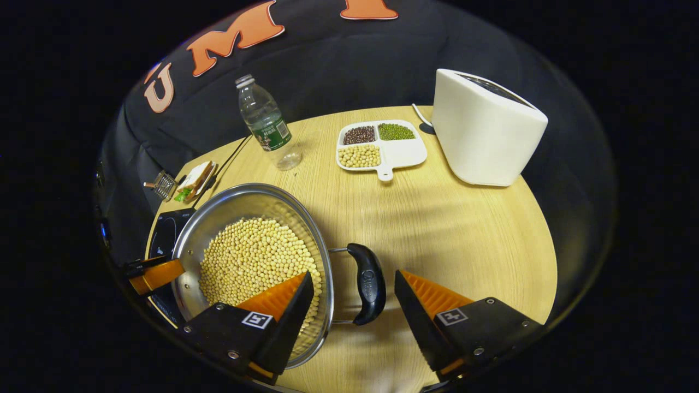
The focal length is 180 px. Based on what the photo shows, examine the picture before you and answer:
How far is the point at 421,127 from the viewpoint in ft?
1.116

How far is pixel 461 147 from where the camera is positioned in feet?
0.635

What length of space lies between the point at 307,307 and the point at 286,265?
0.099 metres

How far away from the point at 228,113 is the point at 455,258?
0.764m

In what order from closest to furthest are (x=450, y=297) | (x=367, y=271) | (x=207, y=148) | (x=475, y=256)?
1. (x=450, y=297)
2. (x=367, y=271)
3. (x=475, y=256)
4. (x=207, y=148)

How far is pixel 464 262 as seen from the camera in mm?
167

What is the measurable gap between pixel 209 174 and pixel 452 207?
590 millimetres

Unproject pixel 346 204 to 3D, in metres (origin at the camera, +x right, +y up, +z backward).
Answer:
(-0.006, -0.006, -0.256)

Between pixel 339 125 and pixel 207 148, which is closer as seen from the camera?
pixel 339 125

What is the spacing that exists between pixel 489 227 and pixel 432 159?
0.166m

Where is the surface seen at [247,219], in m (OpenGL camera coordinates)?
(-0.166, -0.035, -0.245)

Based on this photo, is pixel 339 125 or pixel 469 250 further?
pixel 339 125

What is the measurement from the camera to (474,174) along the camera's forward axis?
202 mm

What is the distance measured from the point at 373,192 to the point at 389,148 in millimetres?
99

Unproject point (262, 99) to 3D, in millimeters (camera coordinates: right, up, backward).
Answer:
(-139, 181, -206)

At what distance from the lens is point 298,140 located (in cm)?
40.3

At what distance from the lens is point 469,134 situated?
0.168 meters

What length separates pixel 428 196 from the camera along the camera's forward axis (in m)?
0.236

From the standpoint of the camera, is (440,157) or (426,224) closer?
(426,224)

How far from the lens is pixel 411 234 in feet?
0.680

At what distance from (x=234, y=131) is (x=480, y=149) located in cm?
74.7

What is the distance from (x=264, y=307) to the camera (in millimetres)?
81

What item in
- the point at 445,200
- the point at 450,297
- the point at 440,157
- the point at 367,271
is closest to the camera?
the point at 450,297
